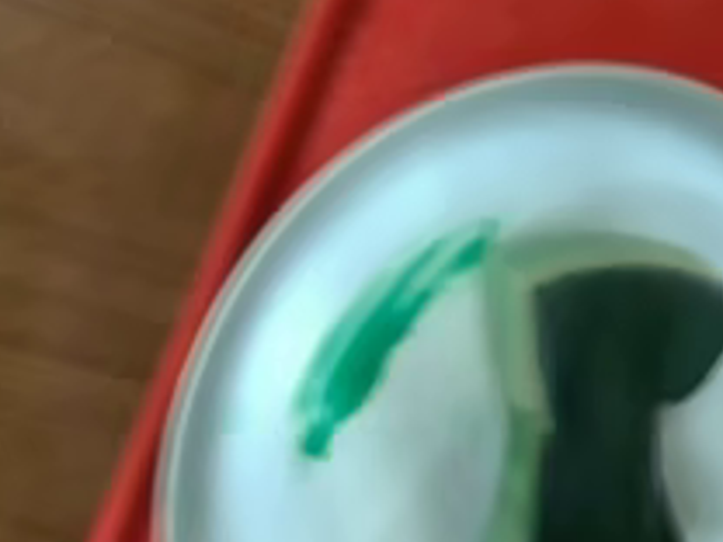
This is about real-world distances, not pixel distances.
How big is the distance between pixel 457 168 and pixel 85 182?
78 mm

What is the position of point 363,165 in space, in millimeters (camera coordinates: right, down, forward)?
(1, -22, 240)

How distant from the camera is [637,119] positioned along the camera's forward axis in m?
0.252

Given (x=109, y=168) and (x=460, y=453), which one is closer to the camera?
(x=109, y=168)

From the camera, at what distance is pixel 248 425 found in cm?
24.7

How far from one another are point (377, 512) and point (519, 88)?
0.333 feet

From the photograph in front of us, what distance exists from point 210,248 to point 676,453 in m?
0.128

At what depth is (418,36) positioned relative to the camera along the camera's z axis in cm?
24.5

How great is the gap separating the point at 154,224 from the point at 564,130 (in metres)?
0.091

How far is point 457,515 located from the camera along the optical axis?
0.267 m

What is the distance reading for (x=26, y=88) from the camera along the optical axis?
226 mm

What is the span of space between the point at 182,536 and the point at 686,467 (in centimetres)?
12.7

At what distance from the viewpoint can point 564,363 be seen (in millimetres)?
254

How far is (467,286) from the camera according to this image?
10.11 inches

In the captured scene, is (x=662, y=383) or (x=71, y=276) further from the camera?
(x=662, y=383)

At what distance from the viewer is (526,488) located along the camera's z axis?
0.261 m

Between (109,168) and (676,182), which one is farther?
(676,182)

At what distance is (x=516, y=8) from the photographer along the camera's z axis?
0.820 feet

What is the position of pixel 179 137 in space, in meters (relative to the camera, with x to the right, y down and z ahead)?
(-0.037, -0.028, 0.236)

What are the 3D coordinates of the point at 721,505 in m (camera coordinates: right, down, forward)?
(0.094, 0.061, 0.286)

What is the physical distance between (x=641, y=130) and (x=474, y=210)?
4.3 cm
